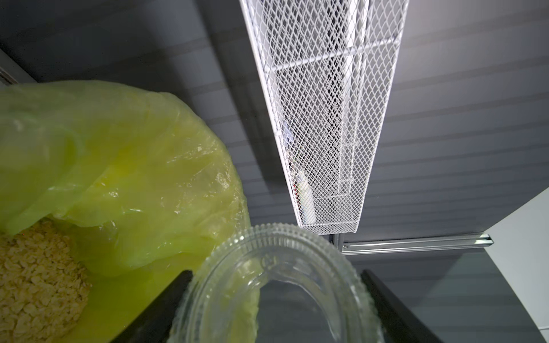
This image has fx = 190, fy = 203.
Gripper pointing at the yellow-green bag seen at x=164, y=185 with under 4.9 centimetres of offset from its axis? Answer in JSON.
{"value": false}
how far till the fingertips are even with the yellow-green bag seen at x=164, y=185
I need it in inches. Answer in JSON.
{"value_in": 4.2}
